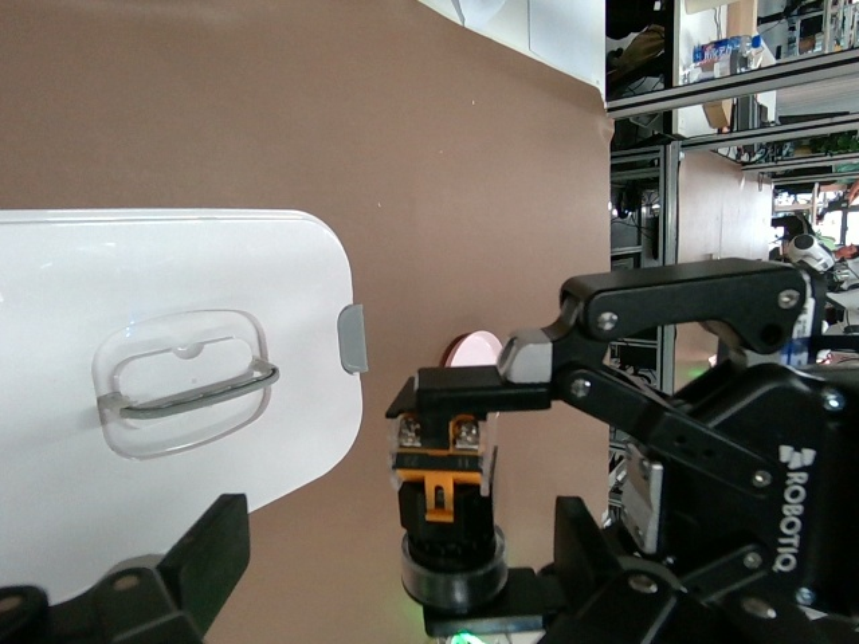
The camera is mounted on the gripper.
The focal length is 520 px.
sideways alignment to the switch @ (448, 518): right 0.6 inches
